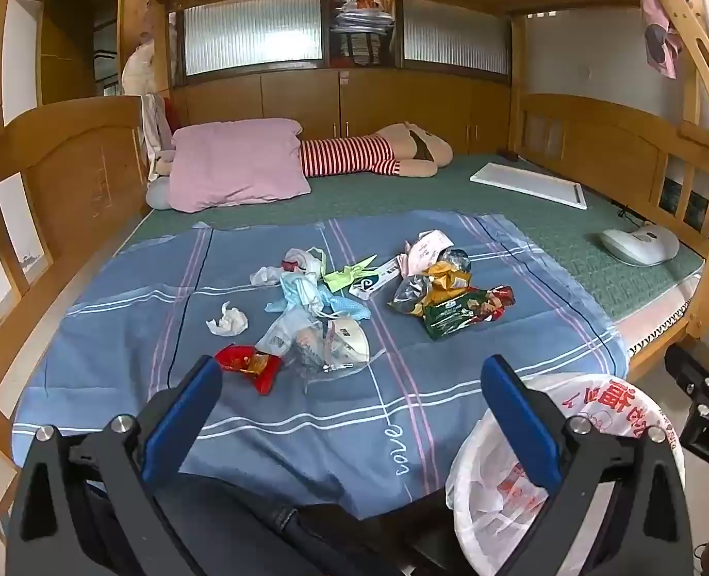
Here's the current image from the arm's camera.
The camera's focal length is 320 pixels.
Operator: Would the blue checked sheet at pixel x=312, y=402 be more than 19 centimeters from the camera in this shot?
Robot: yes
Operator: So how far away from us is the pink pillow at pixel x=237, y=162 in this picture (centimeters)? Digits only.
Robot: 98.7
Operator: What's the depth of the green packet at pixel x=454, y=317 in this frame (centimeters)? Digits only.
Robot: 46.1
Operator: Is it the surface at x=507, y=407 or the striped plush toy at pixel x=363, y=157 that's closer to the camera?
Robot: surface at x=507, y=407
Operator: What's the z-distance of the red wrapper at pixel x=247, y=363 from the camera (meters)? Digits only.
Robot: 0.393
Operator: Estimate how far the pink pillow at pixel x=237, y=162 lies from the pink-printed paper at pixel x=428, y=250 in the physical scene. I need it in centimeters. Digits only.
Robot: 77.5
